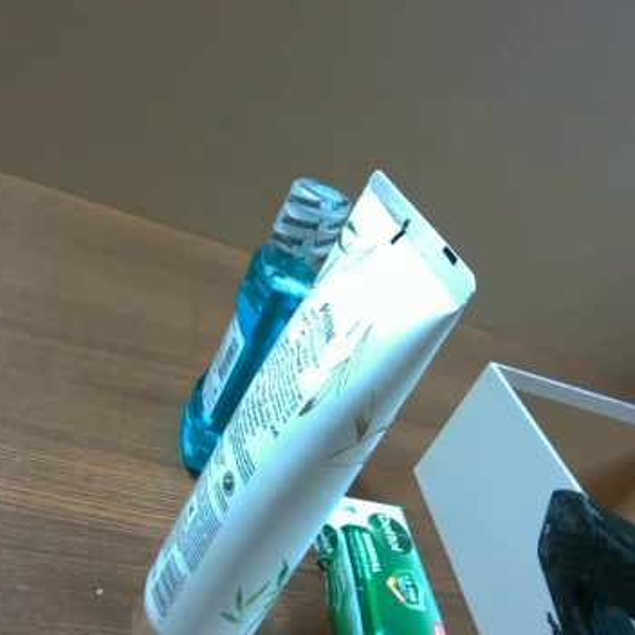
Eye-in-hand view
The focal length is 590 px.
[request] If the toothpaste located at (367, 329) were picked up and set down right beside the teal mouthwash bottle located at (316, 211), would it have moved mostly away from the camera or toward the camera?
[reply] away from the camera
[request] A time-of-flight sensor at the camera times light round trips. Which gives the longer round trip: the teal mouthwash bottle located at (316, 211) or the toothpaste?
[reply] the teal mouthwash bottle
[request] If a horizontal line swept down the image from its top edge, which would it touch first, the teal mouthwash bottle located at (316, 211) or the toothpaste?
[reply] the teal mouthwash bottle
